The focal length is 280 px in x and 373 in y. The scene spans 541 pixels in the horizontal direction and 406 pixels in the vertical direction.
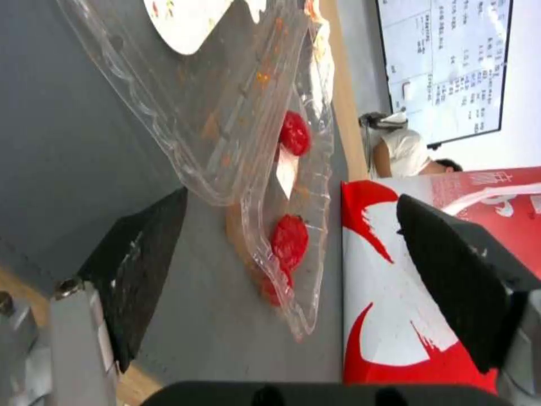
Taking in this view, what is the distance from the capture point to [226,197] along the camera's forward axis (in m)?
0.147

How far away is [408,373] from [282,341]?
0.497 ft

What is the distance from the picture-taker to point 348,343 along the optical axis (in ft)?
1.081

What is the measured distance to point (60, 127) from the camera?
8.6 cm

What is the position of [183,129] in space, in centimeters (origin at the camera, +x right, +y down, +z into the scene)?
(-4.2, -2.7, 13.3)

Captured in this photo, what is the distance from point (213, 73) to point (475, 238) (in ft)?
0.448

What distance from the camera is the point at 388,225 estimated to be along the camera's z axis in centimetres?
36.3

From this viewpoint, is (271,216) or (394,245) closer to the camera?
(271,216)

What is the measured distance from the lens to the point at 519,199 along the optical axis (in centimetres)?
27.1

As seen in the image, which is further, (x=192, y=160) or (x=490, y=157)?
(x=490, y=157)

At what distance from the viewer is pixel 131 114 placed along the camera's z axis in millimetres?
108

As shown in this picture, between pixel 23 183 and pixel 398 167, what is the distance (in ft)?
6.903

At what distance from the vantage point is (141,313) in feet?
0.287

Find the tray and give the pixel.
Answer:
(248, 141)

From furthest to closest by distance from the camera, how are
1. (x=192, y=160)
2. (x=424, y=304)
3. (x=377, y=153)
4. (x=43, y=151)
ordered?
(x=377, y=153) → (x=424, y=304) → (x=192, y=160) → (x=43, y=151)

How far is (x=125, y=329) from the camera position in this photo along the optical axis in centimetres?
7.7

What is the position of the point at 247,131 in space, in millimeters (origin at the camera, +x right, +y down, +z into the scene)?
(-15, -36, 179)

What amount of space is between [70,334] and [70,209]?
37mm
